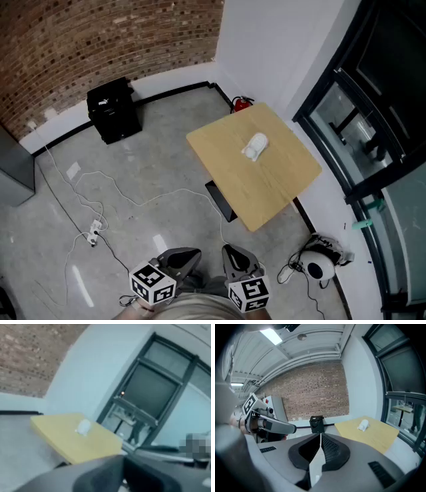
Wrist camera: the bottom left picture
- Tell me how far it is between the table at x=65, y=443 and the spot at x=183, y=417.
- around 159 cm
- Let me know the depth of the table at x=65, y=443.
- around 53 cm
- How far apart, point to point, are the spot at x=70, y=409 and the spot at x=40, y=412?
- around 85 cm
